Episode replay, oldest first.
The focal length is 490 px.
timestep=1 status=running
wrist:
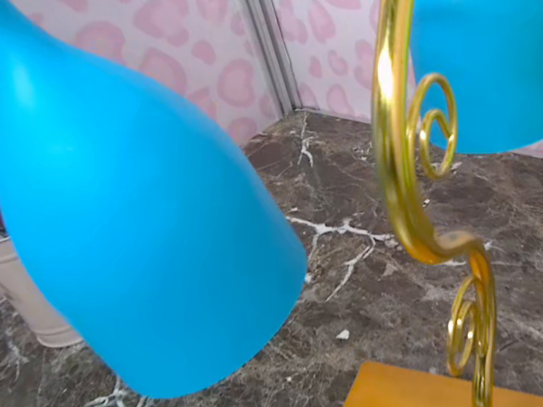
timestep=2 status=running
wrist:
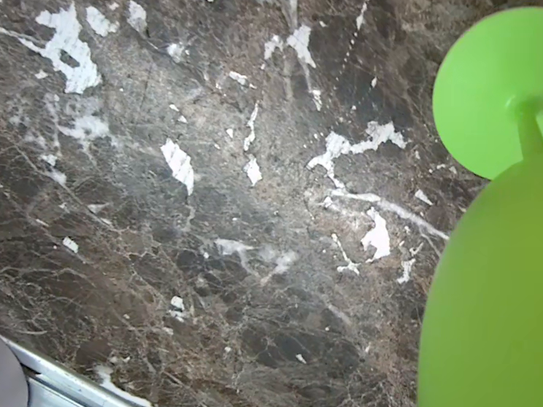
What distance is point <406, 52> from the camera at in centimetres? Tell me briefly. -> Roughly 21.4cm.
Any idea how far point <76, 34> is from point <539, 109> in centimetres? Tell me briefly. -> Looks like 21.8cm.
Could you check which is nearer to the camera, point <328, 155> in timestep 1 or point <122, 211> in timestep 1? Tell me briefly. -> point <122, 211> in timestep 1
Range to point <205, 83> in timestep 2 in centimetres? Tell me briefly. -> Estimated at 25.3cm.
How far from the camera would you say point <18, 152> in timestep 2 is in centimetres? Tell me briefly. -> I'd estimate 30.2cm.
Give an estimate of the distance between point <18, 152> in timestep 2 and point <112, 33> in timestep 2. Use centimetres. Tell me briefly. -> About 8.5cm apart.
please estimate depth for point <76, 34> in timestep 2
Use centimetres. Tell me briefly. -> It's about 26.5cm away.
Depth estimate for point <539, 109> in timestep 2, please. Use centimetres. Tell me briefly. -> 18.0cm from the camera.
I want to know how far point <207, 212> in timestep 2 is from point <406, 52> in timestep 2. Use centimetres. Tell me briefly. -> It comes to 13.2cm.
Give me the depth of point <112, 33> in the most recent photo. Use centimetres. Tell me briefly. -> I'd say 25.8cm.
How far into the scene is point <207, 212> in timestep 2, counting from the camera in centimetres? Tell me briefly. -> About 28.0cm.
